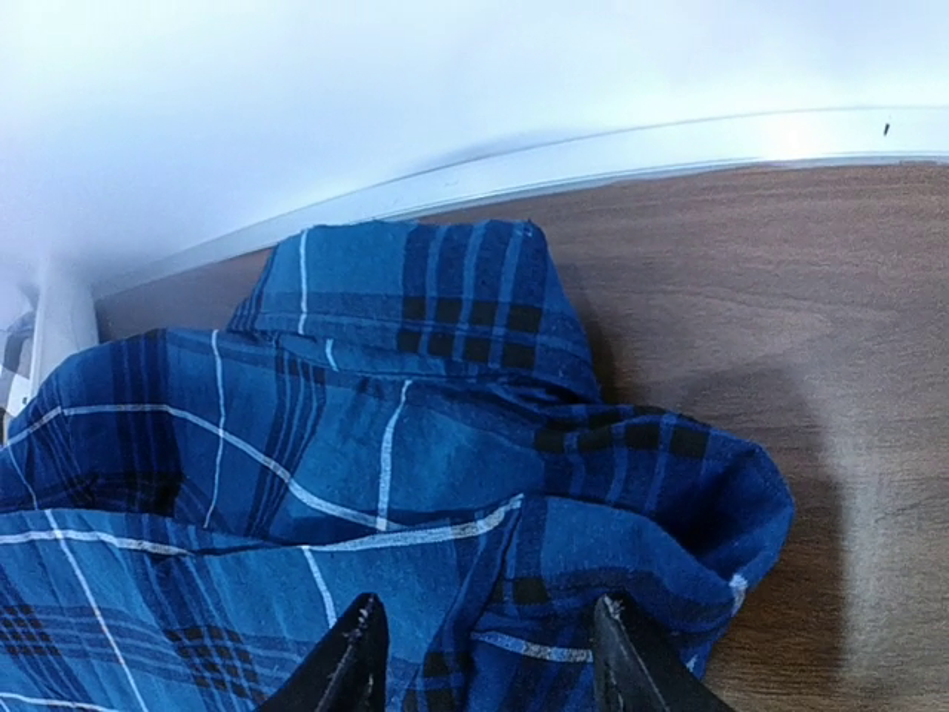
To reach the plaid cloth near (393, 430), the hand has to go left.
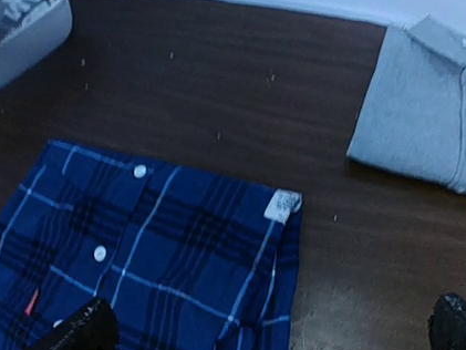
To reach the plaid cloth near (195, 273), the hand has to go left.
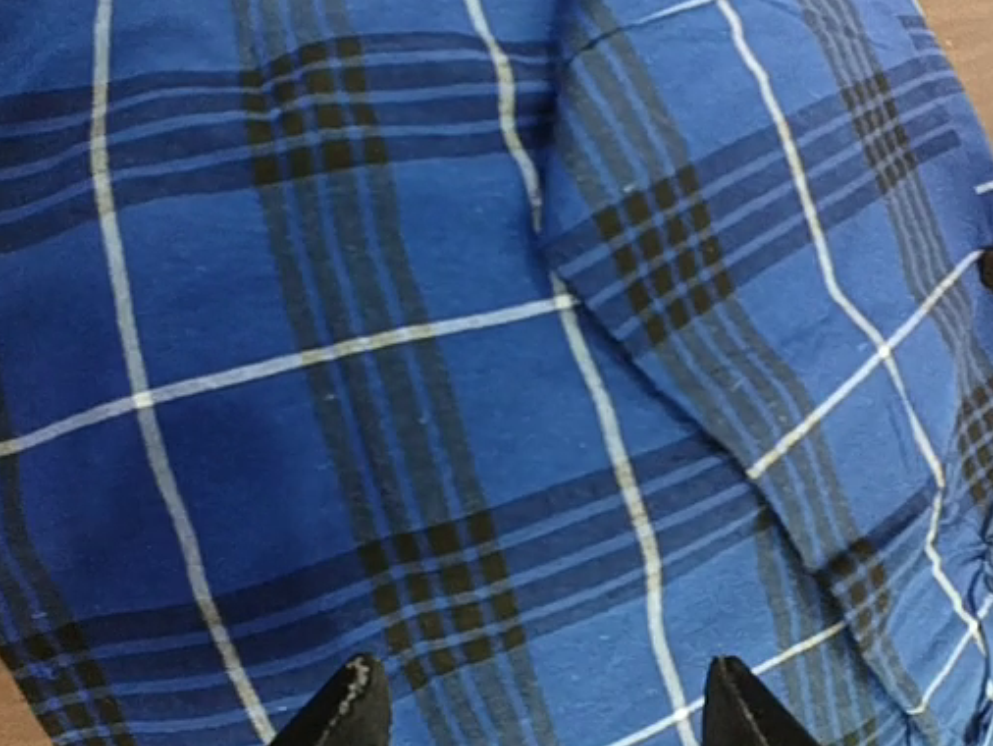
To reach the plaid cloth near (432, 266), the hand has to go left.
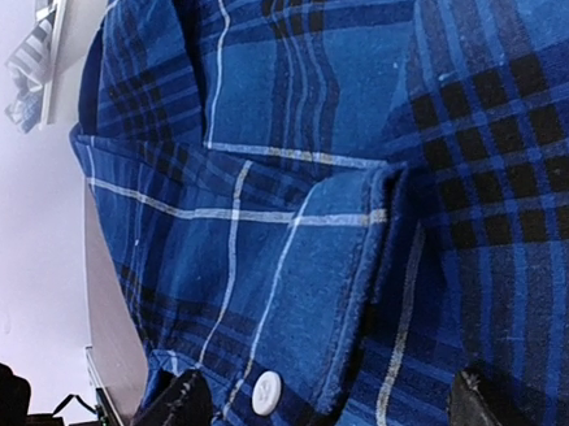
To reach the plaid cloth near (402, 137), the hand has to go right.
